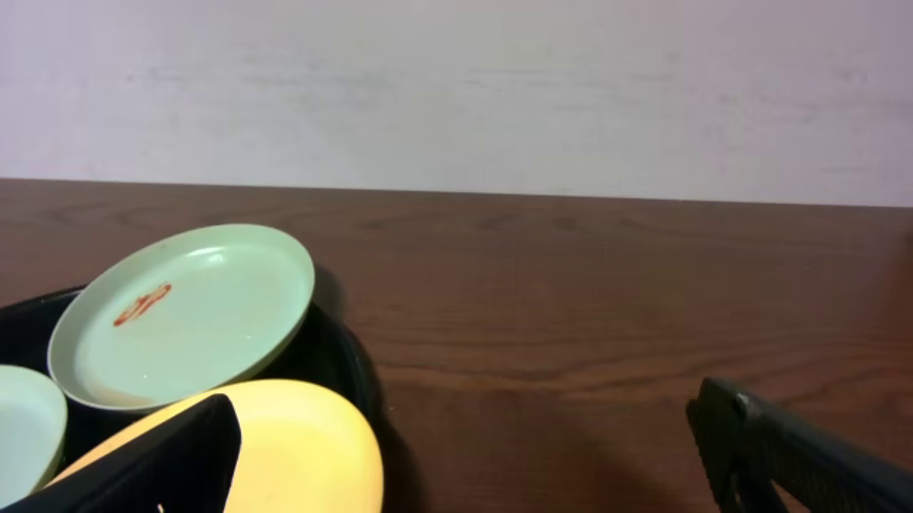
Before grasping the yellow plate at pixel x=308, y=436, what lateral and vertical alignment move is needed?
a: 7.9cm to the right / 12.5cm down
b: 7.9cm to the right / 12.5cm up
c: 7.9cm to the left / 12.5cm up
d: 7.9cm to the left / 12.5cm down
d
How far forward until the jaws are level with the back mint plate at pixel x=186, y=314?
a: 14.1cm
b: 8.6cm
c: 5.2cm
d: 23.2cm
d
Determine the axial distance between the fingertips and the round tray at pixel x=350, y=362.
a: 18.3cm
b: 34.2cm
c: 9.8cm
d: 5.2cm
a
To center the gripper on the round tray at pixel x=350, y=362, go left or right?
a: left
b: right
a
Tell me the sideways offset of the back mint plate at pixel x=186, y=314 relative to the end effector.
a: 20.8cm to the left
b: 20.8cm to the right
a
